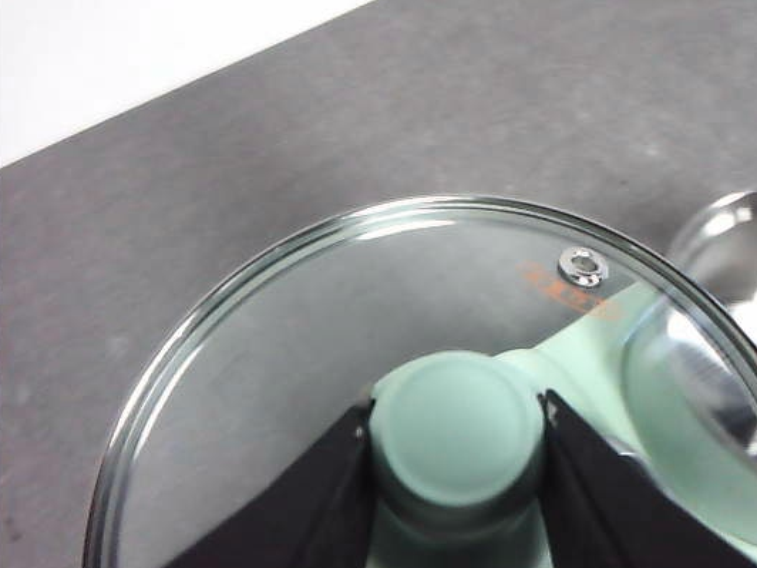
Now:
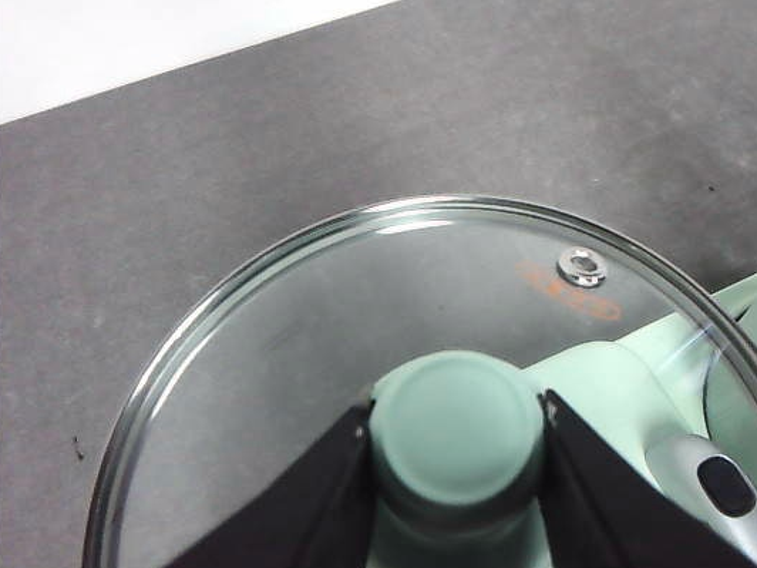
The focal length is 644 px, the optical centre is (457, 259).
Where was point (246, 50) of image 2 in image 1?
[147, 105]
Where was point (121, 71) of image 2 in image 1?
[18, 144]
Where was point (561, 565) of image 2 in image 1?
on the gripper
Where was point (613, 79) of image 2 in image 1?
[518, 86]
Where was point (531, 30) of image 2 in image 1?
[432, 48]
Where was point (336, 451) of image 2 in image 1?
on the gripper
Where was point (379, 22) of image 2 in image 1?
[279, 59]
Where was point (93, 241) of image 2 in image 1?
[4, 321]
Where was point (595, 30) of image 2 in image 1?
[495, 40]
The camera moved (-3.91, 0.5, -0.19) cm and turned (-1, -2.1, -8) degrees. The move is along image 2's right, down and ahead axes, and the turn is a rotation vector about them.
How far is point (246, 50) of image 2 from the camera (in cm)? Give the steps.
Same point in image 1: (147, 105)
Lens distortion: small
Corrected for the turn = (147, 105) rotated by (1, 2.1, 8) degrees = (199, 56)
Parallax in x = 199 − 246 = -47 px
Pixels from centre = 199 − 457 = -258 px
Depth = (focal length × move right − pixels from centre × move ahead) / parallax = (644 × (-3.91) − (-258) × (-0.19)) / (-47) = (-2518.04 − 49.02) / (-47) = -2567.06 / (-47) = 54.6 cm
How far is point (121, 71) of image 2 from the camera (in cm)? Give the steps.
Same point in image 1: (18, 144)
Lens distortion: small
Corrected for the turn = (18, 144) rotated by (1, 2.1, 8) degrees = (70, 78)
Parallax in x = 70 − 121 = -51 px
Pixels from centre = 70 − 457 = -387 px
Depth = (focal length × move right − pixels from centre × move ahead) / parallax = (644 × (-3.91) − (-387) × (-0.19)) / (-51) = (-2518.04 − 73.53) / (-51) = -2591.57 / (-51) = 50.8 cm
